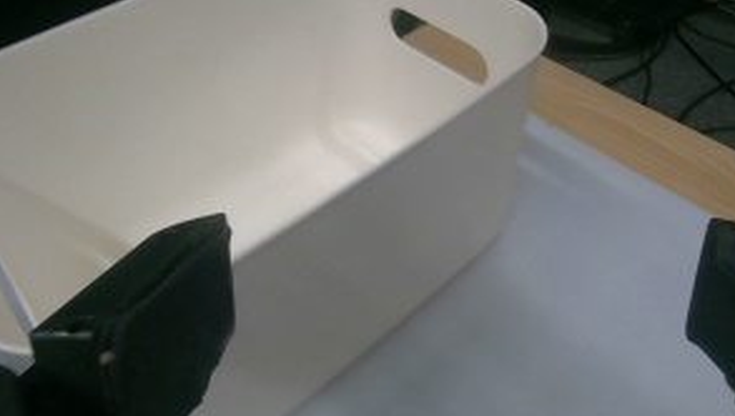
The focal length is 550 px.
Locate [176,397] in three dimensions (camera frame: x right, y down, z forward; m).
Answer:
(-0.025, 0.026, 0.075)

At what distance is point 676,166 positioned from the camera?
0.41m

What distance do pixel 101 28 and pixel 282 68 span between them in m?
0.12

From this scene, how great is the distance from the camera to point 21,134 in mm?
290

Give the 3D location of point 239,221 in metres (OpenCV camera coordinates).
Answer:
(-0.086, 0.010, 0.379)

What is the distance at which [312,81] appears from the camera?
39.8 centimetres

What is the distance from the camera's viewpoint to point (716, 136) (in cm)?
126.7

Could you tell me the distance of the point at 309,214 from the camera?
18.7cm

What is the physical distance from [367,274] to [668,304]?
0.19m

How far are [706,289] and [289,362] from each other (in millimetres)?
195

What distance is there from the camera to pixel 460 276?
1.103ft

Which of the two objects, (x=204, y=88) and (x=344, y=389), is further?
(x=204, y=88)

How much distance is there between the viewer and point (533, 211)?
365mm

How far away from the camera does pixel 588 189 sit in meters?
0.37

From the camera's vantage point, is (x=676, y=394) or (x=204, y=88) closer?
(x=676, y=394)

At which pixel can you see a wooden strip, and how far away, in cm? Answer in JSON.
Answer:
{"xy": [731, 179], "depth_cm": 39.5}

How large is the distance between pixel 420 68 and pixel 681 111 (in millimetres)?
1261

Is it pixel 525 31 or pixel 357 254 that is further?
pixel 525 31

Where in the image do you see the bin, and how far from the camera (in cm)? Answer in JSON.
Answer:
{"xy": [254, 126], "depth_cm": 38.5}
